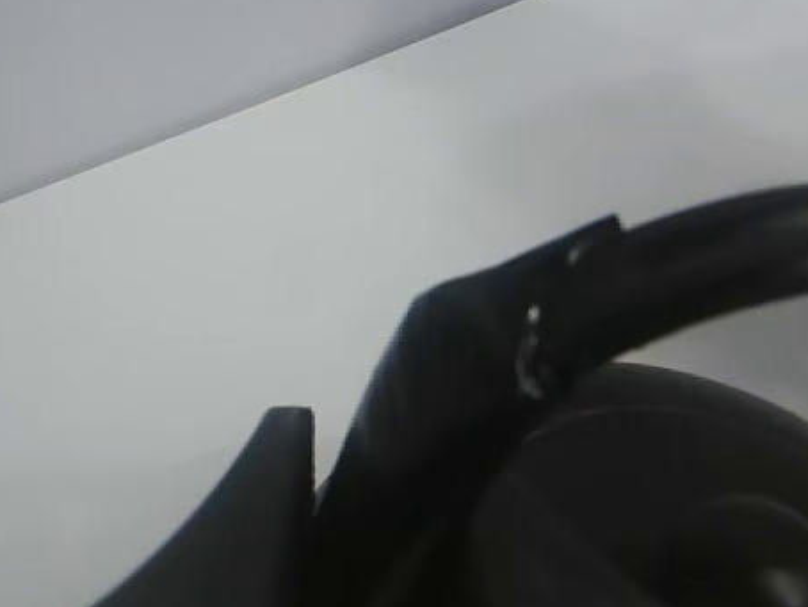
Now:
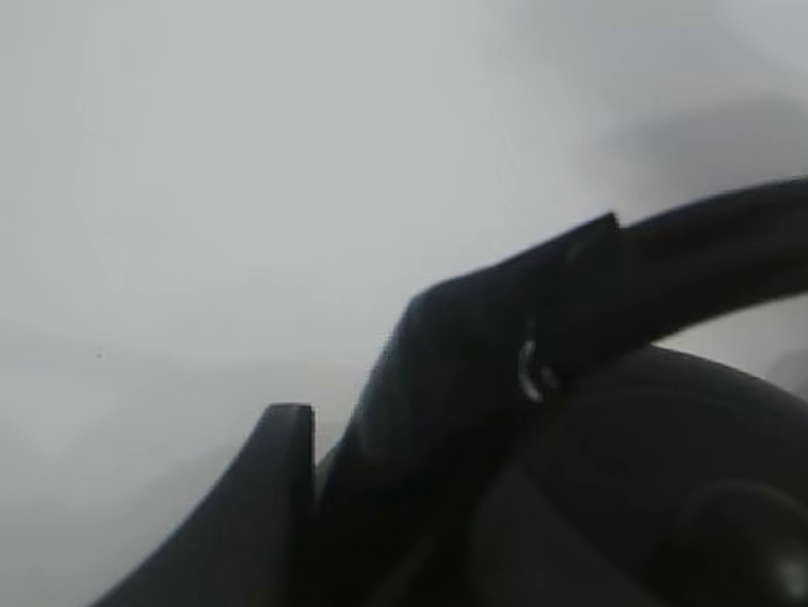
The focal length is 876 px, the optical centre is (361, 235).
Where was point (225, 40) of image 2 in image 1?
[175, 270]
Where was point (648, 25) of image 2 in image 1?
[616, 128]
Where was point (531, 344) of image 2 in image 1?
on the gripper
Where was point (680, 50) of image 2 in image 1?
[656, 150]
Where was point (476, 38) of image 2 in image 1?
[434, 194]
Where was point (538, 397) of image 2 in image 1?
on the gripper
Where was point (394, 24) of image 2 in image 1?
[346, 201]
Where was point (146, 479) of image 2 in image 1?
out of view
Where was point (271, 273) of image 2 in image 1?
hidden
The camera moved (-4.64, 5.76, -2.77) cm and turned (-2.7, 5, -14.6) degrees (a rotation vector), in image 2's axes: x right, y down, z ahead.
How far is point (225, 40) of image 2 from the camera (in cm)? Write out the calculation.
In image 1: (175, 270)
Lens distortion: small
Without the rotation = (175, 270) rotated by (2.7, -5, 14.6) degrees = (96, 170)
Parallax in y = 170 - 40 = 130 px
Pixels from centre = 170 - 235 = -65 px
Depth = (focal length * move down - pixels from centre * move ahead) / parallax = (876 * 5.76 - (-65) * (-2.77)) / 130 = (5045.76 - 180.05) / 130 = 4865.71 / 130 = 37.4 cm
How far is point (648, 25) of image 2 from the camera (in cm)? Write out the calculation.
In image 1: (616, 128)
Lens distortion: small
Without the rotation = (616, 128) rotated by (2.7, -5, 14.6) degrees = (560, 146)
Parallax in y = 146 - 25 = 121 px
Pixels from centre = 146 - 235 = -89 px
Depth = (focal length * move down - pixels from centre * move ahead) / parallax = (876 * 5.76 - (-89) * (-2.77)) / 121 = (5045.76 - 246.53) / 121 = 4799.23 / 121 = 39.7 cm
